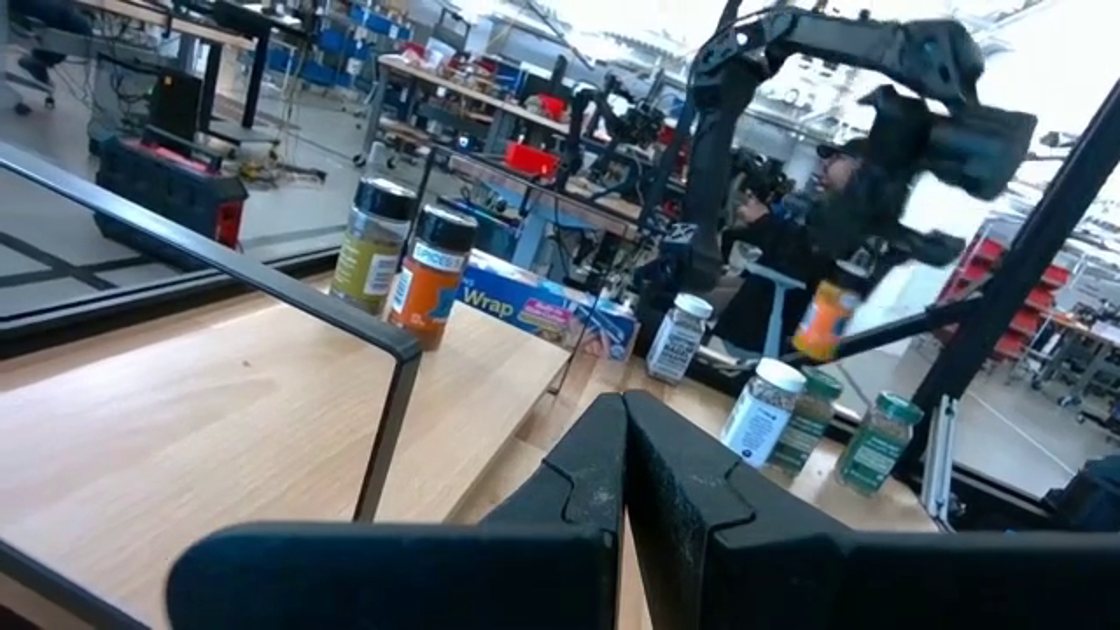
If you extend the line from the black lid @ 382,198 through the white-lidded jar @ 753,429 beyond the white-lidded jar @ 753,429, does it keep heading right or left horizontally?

Right

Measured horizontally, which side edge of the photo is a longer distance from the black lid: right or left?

Right

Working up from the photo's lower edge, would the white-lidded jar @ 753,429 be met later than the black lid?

No

